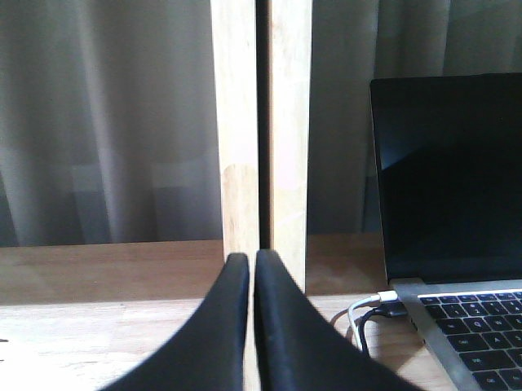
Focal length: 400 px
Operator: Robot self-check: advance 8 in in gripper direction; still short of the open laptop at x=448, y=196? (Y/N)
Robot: Y
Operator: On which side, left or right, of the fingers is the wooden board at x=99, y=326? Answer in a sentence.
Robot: Aligning the TCP with the wooden board at x=99, y=326 requires a shift to the left.
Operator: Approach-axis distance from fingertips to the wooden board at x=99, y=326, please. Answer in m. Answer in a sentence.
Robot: The approach-axis offset between the TCP and the wooden board at x=99, y=326 is 0.206 m.
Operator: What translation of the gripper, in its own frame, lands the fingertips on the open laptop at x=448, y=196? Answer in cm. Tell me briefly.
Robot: Go 21.1 cm right, 10.4 cm down and 28.6 cm forward.
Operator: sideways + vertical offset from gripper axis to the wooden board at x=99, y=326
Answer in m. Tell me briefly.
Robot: Move the gripper 0.141 m left and 0.199 m down.
